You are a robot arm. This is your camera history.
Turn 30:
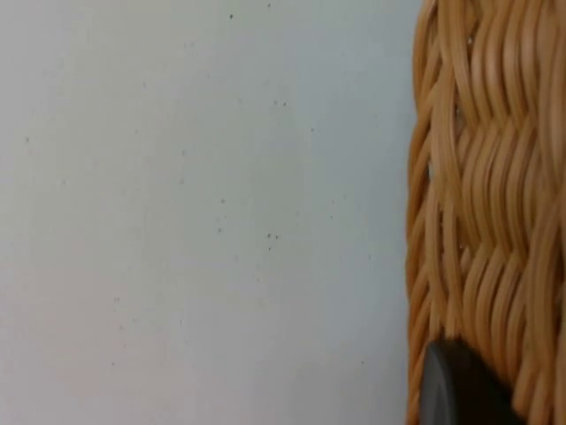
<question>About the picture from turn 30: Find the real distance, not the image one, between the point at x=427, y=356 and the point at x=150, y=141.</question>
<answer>0.132 m</answer>
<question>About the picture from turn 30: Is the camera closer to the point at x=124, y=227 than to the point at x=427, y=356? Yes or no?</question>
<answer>no</answer>
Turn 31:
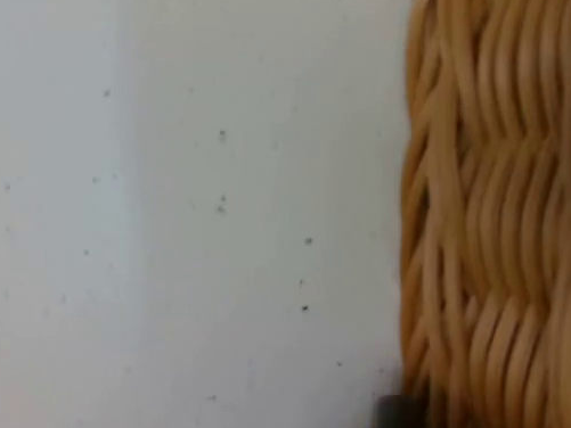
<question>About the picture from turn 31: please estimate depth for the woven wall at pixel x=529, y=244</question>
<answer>0.105 m</answer>
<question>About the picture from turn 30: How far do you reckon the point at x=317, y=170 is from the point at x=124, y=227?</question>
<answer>0.085 m</answer>
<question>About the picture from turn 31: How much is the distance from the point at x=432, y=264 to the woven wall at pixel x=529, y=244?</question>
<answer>0.019 m</answer>
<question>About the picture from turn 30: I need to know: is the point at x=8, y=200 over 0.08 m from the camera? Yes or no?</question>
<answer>yes</answer>
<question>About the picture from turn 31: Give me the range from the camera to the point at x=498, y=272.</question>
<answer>0.111 m</answer>
